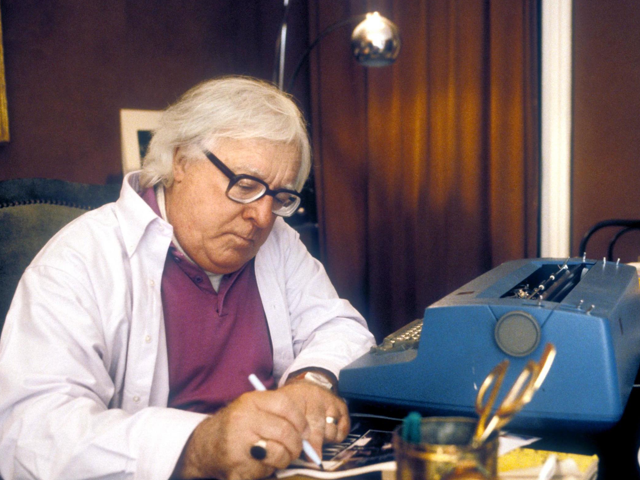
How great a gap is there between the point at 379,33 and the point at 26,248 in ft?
5.00

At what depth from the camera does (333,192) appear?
3290 mm

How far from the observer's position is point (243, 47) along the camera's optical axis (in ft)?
10.7

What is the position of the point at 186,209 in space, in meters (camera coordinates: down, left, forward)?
(-0.06, 0.27, 1.25)

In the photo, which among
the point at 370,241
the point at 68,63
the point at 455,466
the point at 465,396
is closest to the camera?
the point at 455,466

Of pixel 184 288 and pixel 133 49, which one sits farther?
pixel 133 49

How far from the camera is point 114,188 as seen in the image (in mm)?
1529

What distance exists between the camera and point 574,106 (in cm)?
292

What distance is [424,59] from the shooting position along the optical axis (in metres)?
2.97

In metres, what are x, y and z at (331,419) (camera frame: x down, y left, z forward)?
(0.25, -0.02, 0.85)

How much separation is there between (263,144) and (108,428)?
2.05 ft

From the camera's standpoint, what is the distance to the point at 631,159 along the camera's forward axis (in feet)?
9.25

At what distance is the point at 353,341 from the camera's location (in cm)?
131

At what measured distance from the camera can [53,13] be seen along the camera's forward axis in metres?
2.10

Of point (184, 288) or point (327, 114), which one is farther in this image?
point (327, 114)

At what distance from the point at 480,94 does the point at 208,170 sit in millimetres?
2011

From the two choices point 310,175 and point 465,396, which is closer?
point 465,396

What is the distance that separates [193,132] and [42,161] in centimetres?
110

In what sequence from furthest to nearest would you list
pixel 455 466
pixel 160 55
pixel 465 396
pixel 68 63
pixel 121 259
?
1. pixel 160 55
2. pixel 68 63
3. pixel 121 259
4. pixel 465 396
5. pixel 455 466

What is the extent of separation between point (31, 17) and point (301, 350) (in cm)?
146

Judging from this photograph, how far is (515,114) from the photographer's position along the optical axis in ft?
9.19

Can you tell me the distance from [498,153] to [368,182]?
68 cm

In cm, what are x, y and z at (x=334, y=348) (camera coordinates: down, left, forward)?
(22, -3, 124)
